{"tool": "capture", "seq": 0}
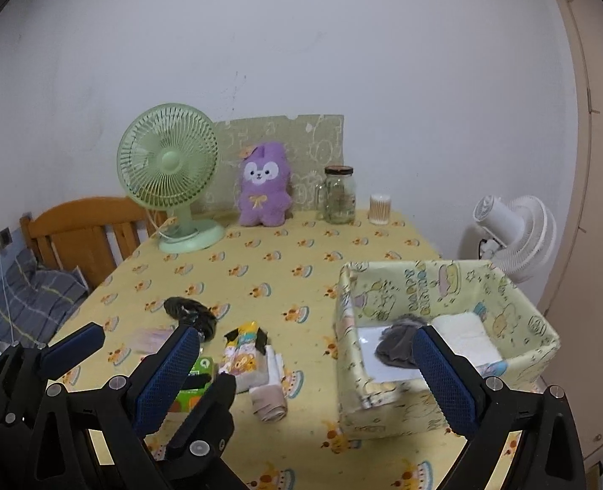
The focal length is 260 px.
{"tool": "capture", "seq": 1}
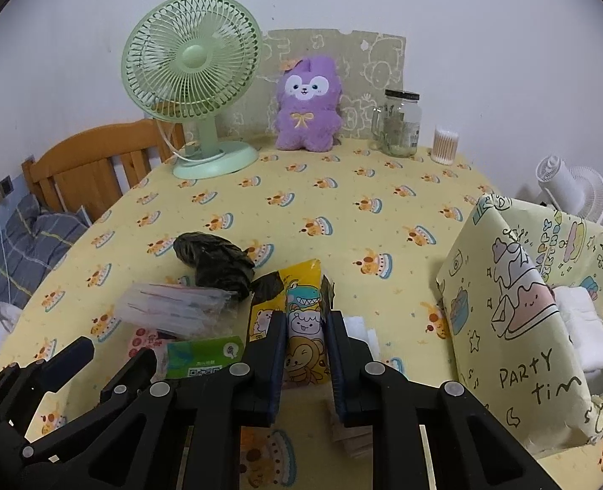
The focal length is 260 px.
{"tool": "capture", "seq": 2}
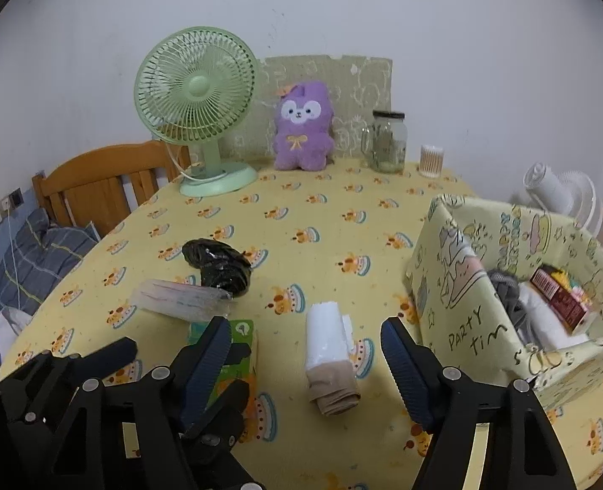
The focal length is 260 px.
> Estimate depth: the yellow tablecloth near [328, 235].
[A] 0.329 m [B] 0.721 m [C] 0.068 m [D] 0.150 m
A
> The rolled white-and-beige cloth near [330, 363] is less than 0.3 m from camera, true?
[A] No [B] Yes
B
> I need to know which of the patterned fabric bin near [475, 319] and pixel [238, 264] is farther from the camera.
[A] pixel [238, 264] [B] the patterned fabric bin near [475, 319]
A
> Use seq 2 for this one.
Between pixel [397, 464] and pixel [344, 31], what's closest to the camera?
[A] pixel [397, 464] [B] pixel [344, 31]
A
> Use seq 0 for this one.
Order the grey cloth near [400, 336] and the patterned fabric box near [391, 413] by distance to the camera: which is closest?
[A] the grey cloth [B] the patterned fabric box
B
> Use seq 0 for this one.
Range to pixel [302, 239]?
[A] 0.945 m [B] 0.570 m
B
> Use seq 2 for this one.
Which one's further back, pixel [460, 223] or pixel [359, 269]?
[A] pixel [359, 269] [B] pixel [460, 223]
A
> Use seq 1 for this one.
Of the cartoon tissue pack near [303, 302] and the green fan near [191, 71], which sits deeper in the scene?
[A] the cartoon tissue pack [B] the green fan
B
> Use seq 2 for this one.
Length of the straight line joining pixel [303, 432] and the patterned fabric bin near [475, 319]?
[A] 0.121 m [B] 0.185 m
A
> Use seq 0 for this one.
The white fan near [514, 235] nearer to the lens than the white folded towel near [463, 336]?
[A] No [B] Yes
A
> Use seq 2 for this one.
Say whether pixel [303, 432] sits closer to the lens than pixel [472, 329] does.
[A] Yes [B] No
B
